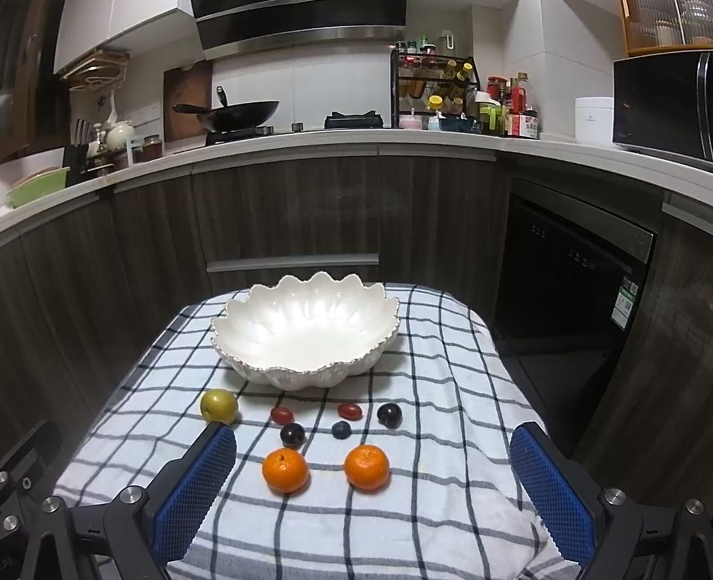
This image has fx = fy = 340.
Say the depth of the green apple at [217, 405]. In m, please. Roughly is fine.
approximately 0.35 m
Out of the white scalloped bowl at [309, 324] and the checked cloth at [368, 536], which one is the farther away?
the white scalloped bowl
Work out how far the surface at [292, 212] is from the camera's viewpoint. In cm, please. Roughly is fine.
approximately 99 cm
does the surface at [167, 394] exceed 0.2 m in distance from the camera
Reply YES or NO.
YES
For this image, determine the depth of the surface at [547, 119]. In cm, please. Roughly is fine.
approximately 87 cm
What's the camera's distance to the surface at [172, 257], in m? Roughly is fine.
approximately 1.05 m
